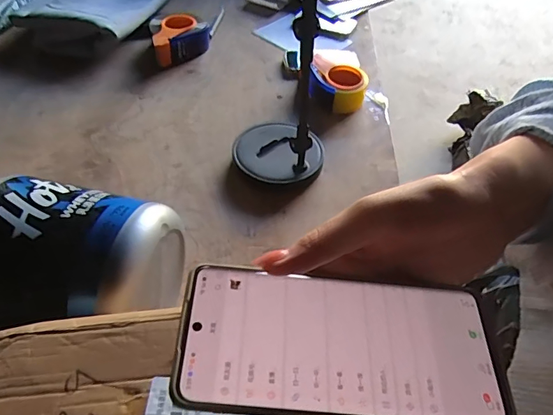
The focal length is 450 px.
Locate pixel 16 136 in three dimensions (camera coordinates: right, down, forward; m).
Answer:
(-0.508, -0.138, 0.860)

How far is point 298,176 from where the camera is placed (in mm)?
779

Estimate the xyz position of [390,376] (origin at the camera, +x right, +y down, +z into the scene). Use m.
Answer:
(0.054, 0.080, 0.211)

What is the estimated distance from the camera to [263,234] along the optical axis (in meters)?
0.736

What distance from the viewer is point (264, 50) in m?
1.125

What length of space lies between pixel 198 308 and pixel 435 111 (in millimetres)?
2292

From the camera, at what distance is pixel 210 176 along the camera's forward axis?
79.9cm

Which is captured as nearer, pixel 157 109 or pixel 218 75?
pixel 157 109

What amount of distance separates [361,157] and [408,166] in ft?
4.198

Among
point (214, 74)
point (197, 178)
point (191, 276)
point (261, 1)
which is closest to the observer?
point (191, 276)

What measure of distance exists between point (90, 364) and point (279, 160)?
523 mm

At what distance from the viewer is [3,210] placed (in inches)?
18.58

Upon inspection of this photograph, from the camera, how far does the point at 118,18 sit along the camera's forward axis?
110.8 centimetres

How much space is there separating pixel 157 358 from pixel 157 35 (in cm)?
86.0

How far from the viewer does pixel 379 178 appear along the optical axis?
837 millimetres

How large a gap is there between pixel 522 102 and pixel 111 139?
73.2 centimetres

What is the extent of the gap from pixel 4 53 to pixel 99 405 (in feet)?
3.369

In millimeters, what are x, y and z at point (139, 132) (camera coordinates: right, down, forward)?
(-272, -149, 881)

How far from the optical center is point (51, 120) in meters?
0.885

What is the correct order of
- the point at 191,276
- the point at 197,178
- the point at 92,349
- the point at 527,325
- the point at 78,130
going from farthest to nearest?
the point at 78,130
the point at 197,178
the point at 92,349
the point at 527,325
the point at 191,276

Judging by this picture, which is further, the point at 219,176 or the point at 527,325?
the point at 219,176

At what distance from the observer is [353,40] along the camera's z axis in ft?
3.794

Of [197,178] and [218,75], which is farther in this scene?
[218,75]
